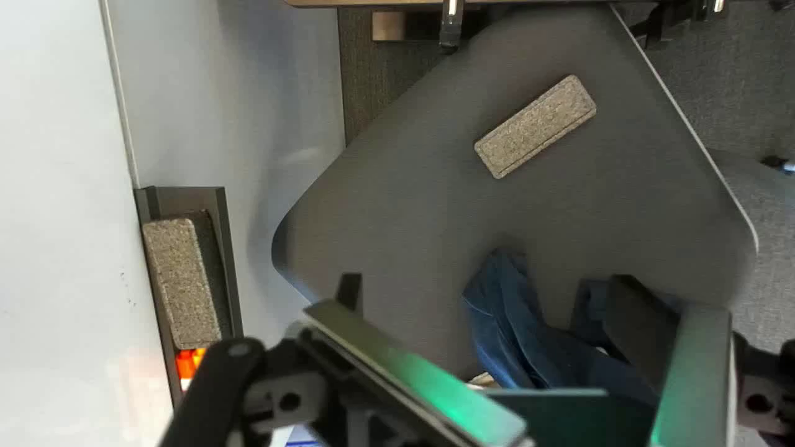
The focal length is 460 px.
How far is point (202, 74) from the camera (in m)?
0.56
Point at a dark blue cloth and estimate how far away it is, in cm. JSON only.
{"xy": [515, 323], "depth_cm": 54.7}
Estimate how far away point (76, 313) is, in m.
0.39
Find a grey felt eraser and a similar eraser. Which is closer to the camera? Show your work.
Grey felt eraser: pixel (535, 126), depth ≈ 50.7 cm
Similar eraser: pixel (181, 282), depth ≈ 44.8 cm
Compare the depths: 44.8 < 50.7
Closer to the camera: similar eraser
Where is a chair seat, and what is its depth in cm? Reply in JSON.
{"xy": [397, 205], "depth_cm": 55.6}
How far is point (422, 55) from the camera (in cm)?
134.3
